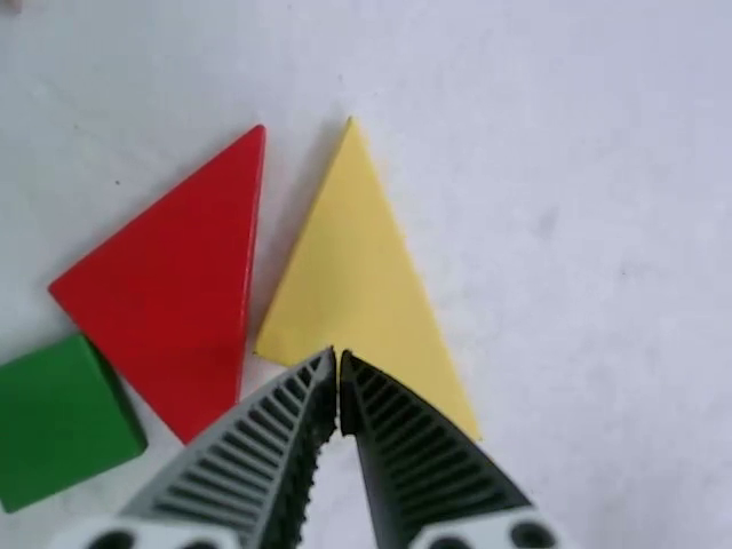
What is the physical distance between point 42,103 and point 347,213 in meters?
0.078

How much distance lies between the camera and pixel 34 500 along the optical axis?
0.123m

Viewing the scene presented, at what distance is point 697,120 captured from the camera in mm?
144

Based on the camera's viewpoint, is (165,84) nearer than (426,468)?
No

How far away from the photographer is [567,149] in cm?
14.1

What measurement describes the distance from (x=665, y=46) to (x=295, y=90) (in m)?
0.101

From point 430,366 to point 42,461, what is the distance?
0.095 meters

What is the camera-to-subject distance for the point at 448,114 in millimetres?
136

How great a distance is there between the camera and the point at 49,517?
13.3 cm

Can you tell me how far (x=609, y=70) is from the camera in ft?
0.460

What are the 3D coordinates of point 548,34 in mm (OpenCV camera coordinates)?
(51, -61, 138)

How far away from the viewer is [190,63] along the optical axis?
0.129 metres

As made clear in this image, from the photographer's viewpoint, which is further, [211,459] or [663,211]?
[663,211]

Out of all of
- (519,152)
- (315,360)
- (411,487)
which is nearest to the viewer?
(411,487)

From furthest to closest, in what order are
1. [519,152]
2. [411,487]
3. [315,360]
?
[519,152]
[315,360]
[411,487]

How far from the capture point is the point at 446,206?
138mm

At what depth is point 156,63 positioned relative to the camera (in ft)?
0.422

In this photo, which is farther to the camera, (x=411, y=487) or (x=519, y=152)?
(x=519, y=152)

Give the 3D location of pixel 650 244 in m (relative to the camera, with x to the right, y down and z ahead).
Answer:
(0.082, -0.007, 0.145)

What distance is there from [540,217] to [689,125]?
49mm

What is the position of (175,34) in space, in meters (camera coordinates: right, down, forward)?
(-0.044, -0.057, 0.129)

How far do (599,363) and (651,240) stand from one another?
37 mm
